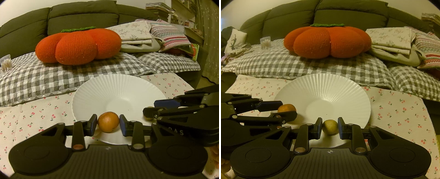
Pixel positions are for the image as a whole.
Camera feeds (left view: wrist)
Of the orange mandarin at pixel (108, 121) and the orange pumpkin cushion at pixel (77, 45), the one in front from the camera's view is the orange mandarin.
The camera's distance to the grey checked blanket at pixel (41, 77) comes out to 267 mm.
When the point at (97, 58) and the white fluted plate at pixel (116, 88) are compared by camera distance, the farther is the point at (97, 58).
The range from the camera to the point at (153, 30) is 526 mm.
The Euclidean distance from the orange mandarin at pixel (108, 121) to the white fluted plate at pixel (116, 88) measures 150 mm.
